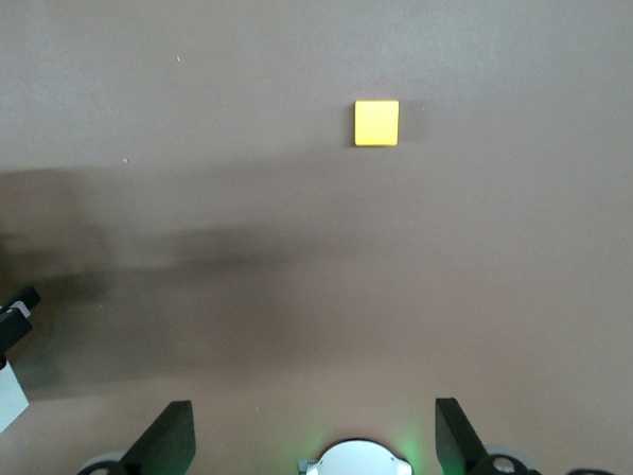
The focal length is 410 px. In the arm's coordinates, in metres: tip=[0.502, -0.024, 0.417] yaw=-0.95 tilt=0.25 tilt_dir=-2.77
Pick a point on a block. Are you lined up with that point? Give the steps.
Block: at (376, 123)
Going straight down, the gripper lands at: (349, 192)
Gap right in the image ≈ 0.033 m
Gap up in the image ≈ 0.091 m
Image right, in the arm's axes = (cos(yaw), sin(yaw)) = (cos(-0.95), sin(-0.95)) = (0.582, -0.813)
Image up, in the arm's axes = (-sin(yaw), cos(yaw)) = (0.813, 0.582)
Move = gap right * image right + gap up * image up = 0.033 * (0.582, -0.813) + 0.091 * (0.813, 0.582) = (0.093, 0.026) m
Goal = tip + move = (0.502, -0.024) + (0.093, 0.026) = (0.595, 0.002) m
Length of the move = sqrt(0.093^2 + 0.026^2) = 0.097 m
Lined up (within 0.02 m)? 0.097 >= 0.02, so no
